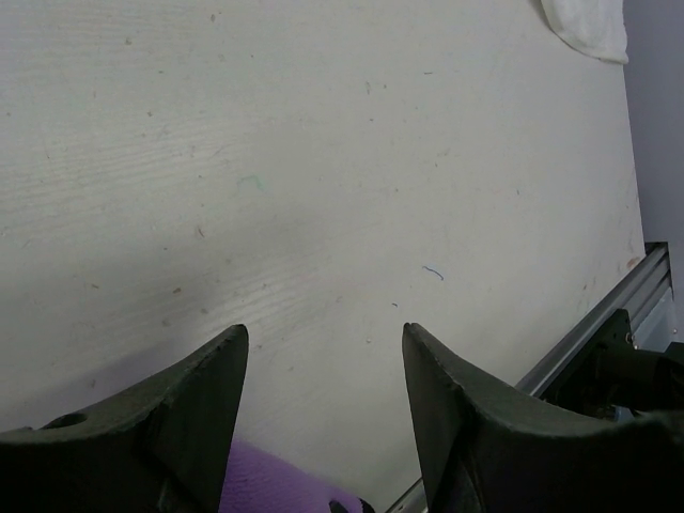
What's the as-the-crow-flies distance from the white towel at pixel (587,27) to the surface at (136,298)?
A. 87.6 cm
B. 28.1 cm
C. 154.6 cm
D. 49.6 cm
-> D.
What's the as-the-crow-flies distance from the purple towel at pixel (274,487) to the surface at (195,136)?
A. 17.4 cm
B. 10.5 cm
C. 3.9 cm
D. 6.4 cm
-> A.
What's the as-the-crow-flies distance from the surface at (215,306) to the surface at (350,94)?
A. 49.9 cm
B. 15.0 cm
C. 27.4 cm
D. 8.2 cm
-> B.
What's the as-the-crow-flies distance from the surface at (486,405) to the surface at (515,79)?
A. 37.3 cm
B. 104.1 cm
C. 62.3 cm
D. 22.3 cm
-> A.
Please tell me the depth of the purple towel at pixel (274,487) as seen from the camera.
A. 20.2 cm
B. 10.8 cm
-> A.
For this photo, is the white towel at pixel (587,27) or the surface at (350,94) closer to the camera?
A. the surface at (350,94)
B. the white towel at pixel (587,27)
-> A.
